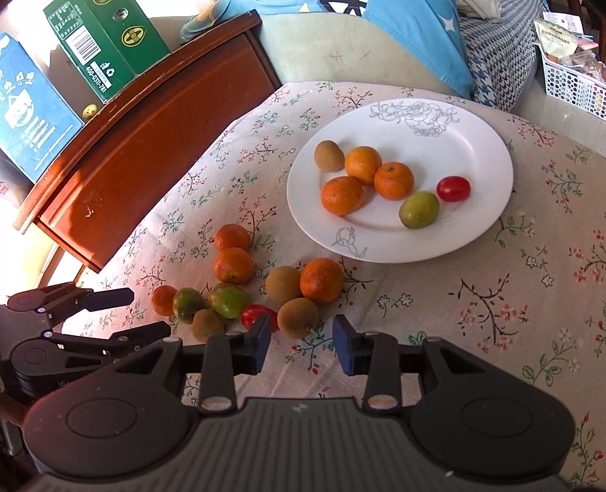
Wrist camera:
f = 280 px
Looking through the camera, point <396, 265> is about 0.190 metres away.
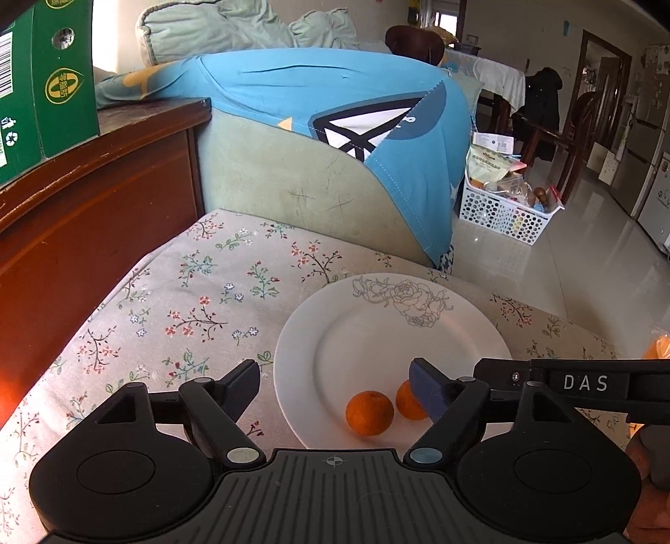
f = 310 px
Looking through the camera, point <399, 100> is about 0.246 metres away.
